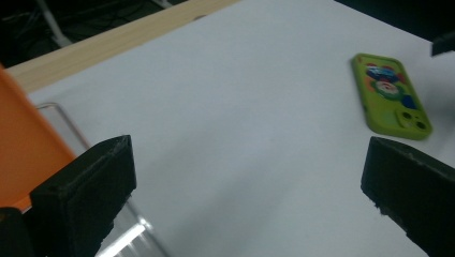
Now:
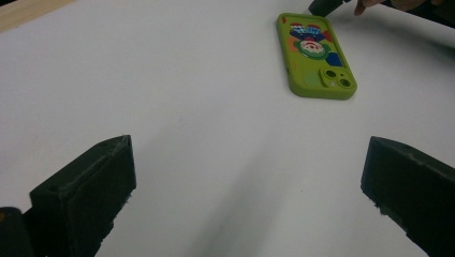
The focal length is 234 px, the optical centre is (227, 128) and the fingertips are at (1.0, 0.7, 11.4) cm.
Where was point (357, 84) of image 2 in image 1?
[433, 128]
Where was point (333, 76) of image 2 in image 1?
[408, 118]
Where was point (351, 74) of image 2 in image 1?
[426, 118]
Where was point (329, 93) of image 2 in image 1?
[405, 133]
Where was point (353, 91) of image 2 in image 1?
[429, 134]
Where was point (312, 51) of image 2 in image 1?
[388, 92]
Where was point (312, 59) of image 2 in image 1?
[388, 99]
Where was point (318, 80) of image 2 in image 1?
[394, 120]
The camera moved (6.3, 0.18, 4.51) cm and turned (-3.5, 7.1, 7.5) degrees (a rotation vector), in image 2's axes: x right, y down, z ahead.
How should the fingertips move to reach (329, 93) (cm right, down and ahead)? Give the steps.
Match in image 1: (405, 133)
Lens distortion: small
With the camera's turn undone = (405, 133) rotated by (3.5, -7.1, -7.5) degrees = (362, 99)
Disparity in x = 362 - 329 = 33 px
Pixels from centre = 362 - 227 = 135 px
Depth = (focal length · move right - pixels from centre · move ahead) / disparity = (234 · 6.3 - 135 · 4.51) / 33 = (1474.2 - 608.85) / 33 = 865.35 / 33 = 26.2 cm
Right of the camera = (x - centre x) · depth / focal length = (329 - 227) · 26.2 / 234 = 11.4 cm
Down from the camera = (y - centre y) · depth / focal length = (93 - 128) · 26.2 / 234 = -3.9 cm
Offset = (right, down, depth) - fingertips = (11.4, -3.9, 26.2) - (1.0, 0.7, 11.4) = (10.4, -4.6, 14.8) cm
Is that point where the fingertips would close? no
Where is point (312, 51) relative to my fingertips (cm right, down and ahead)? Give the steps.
Match in image 1: (388, 92)
Lens distortion: small
With the camera's turn undone = (388, 92) rotated by (3.5, -7.1, -7.5) degrees = (344, 63)
Disparity in x = 344 - 312 = 32 px
Pixels from centre = 344 - 227 = 117 px
Depth = (focal length · move right - pixels from centre · move ahead) / disparity = (234 · 6.3 - 117 · 4.51) / 32 = (1474.2 - 527.67) / 32 = 946.53 / 32 = 29.6 cm
Right of the camera = (x - centre x) · depth / focal length = (312 - 227) · 29.6 / 234 = 10.8 cm
Down from the camera = (y - centre y) · depth / focal length = (51 - 128) · 29.6 / 234 = -9.7 cm
Offset = (right, down, depth) - fingertips = (10.8, -9.7, 29.6) - (1.0, 0.7, 11.4) = (9.8, -10.4, 18.2) cm
Is that point where the fingertips would close? no
